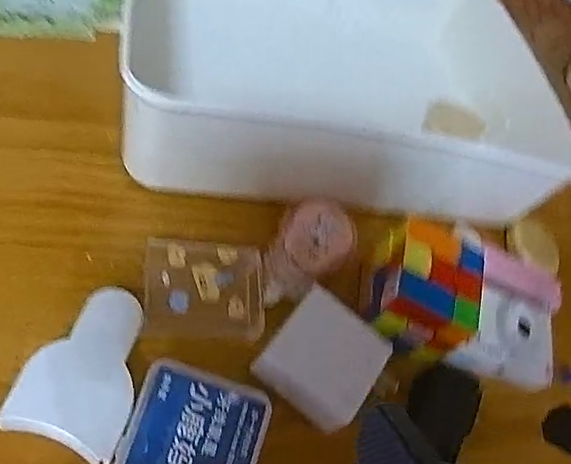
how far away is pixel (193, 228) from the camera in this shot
Approximately 0.309 metres
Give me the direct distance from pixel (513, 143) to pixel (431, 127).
Approximately 0.071 metres
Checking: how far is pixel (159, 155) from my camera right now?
Approximately 0.278 metres
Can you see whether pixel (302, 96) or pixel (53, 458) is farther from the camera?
Pixel (302, 96)
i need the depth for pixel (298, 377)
Approximately 0.253 metres
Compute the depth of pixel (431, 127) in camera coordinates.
Approximately 0.412 metres
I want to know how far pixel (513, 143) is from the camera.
Approximately 0.411 metres
